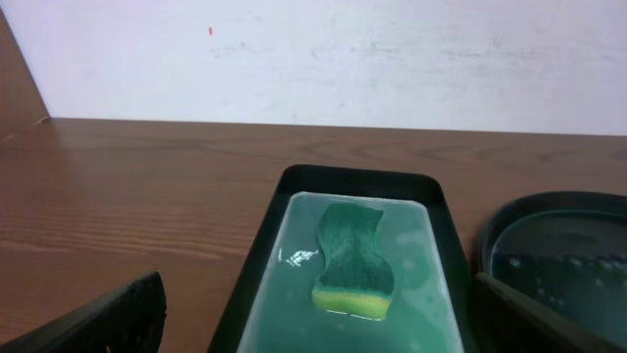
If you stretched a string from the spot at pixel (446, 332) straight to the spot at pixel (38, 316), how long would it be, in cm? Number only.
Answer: 34
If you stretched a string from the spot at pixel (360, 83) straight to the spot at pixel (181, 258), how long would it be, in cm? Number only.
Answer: 41
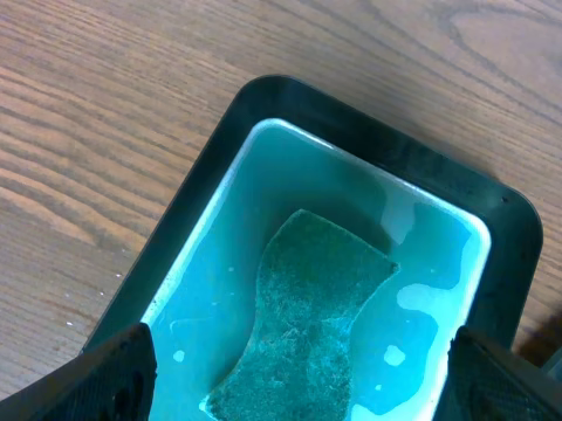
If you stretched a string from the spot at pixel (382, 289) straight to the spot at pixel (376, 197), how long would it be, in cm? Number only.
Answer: 6
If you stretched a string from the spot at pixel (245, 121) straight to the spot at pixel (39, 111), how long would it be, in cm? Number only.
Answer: 13
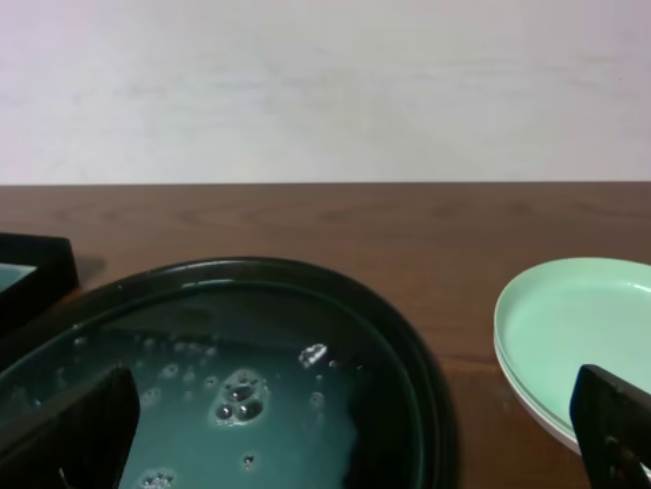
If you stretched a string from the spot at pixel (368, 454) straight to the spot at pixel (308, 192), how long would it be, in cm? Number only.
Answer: 41
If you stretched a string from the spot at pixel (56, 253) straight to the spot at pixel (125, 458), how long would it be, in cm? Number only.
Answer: 44
